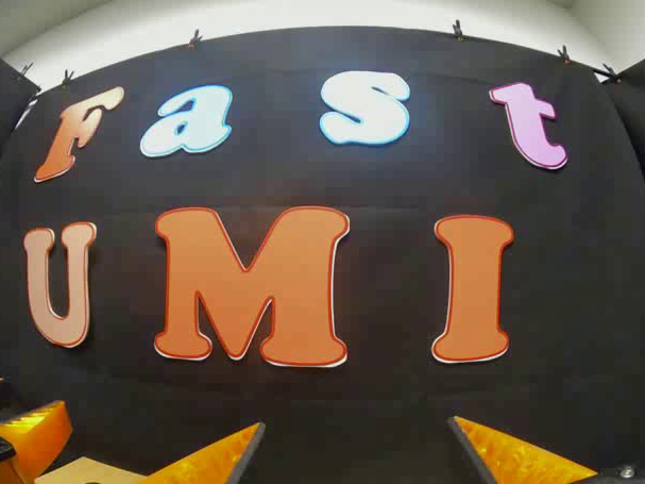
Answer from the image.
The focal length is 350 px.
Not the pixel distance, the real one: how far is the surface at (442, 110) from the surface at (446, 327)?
About 48.4cm, straight-line.
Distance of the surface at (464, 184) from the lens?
It's about 58.0cm away.
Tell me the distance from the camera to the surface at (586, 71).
I'd say 64.5cm.
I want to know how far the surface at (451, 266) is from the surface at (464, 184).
roughly 17.7cm
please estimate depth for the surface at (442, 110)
62.2cm, roughly.
